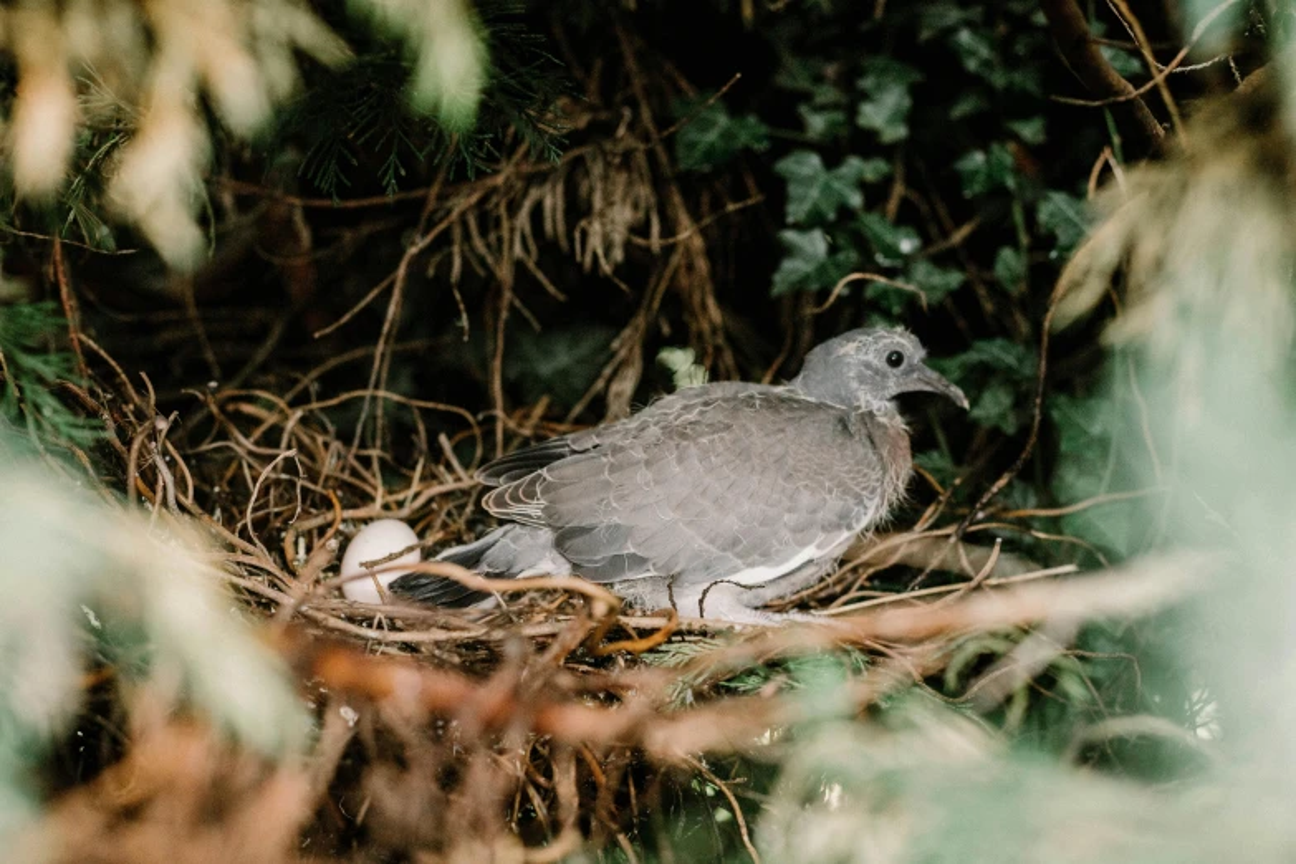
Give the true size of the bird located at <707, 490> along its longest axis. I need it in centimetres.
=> That's around 26.9 centimetres.
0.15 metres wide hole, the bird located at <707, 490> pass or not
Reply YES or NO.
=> YES
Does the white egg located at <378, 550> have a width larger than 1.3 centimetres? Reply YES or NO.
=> YES
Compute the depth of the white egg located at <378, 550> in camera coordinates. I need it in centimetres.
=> That's 45.1 centimetres.
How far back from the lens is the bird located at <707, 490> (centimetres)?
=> Looks like 46.1 centimetres.
